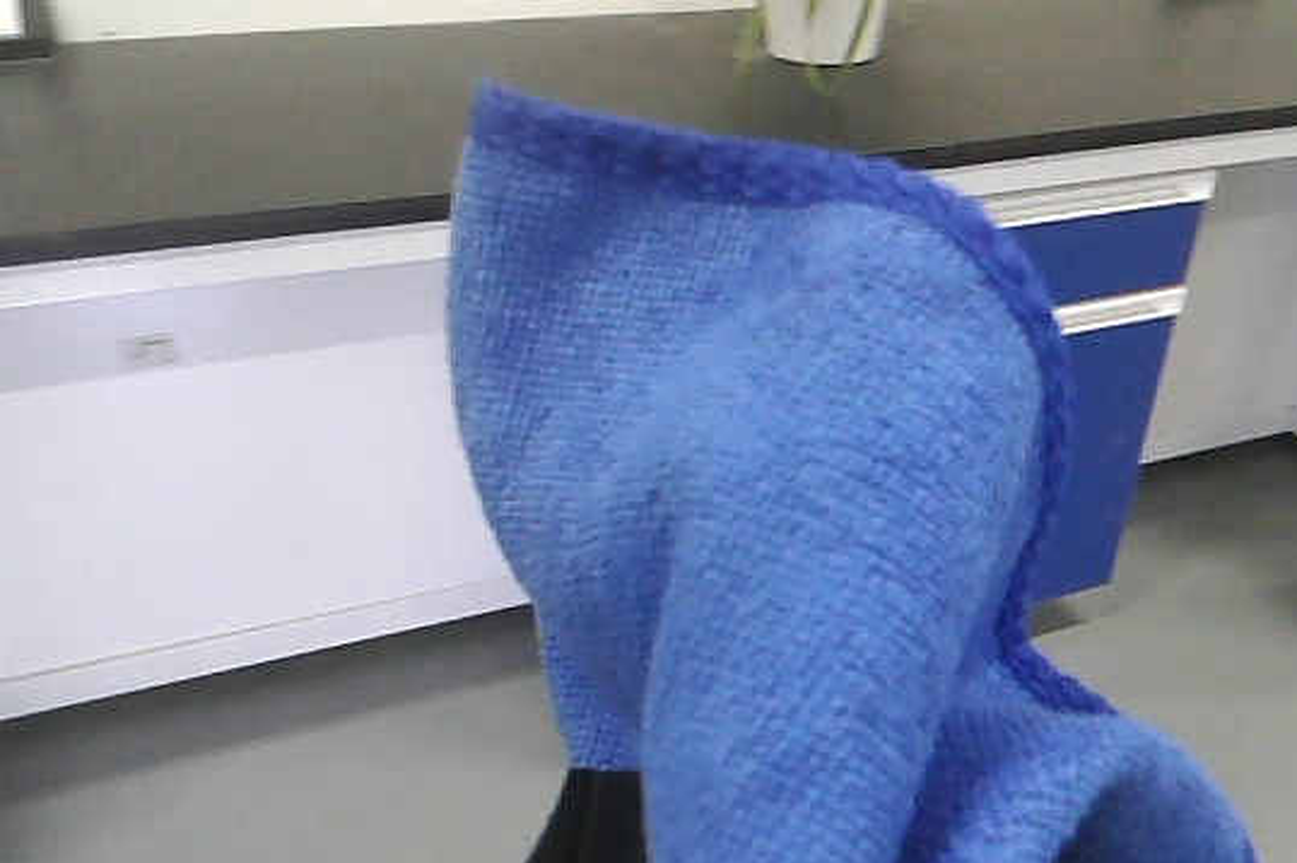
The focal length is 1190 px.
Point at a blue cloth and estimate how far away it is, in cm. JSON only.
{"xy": [796, 627], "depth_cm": 8.9}
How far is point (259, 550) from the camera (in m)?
1.566
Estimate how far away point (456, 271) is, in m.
0.114
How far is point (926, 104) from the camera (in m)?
1.323
